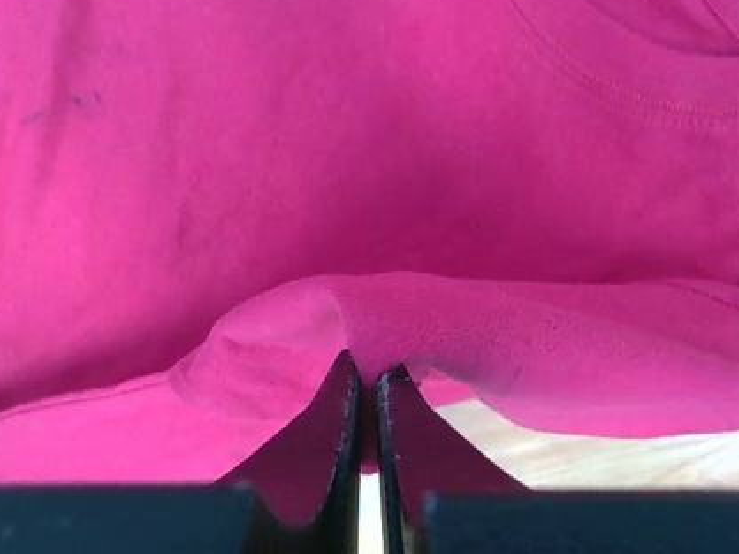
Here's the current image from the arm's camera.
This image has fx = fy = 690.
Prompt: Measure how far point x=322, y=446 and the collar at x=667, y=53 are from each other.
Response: 203 millimetres.

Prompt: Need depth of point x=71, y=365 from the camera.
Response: 296 millimetres.

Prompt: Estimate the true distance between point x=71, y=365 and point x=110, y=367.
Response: 18 millimetres.

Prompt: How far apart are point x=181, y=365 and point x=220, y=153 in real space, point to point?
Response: 87 millimetres.

